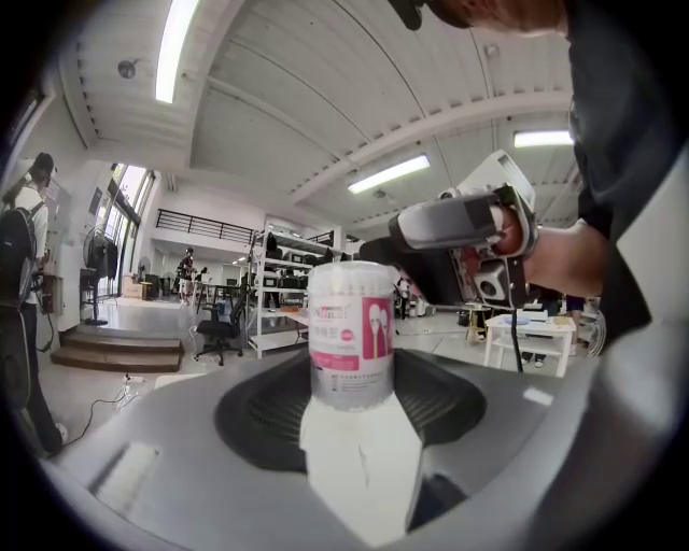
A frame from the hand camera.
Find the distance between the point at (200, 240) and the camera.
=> 563 cm
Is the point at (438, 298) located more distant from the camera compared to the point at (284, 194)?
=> No
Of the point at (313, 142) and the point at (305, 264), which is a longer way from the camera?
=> The point at (305, 264)
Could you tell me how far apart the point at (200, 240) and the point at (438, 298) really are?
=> 866 cm
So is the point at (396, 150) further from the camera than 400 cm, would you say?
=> No
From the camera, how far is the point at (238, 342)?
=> 229 cm
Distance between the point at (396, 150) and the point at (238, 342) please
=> 376 cm
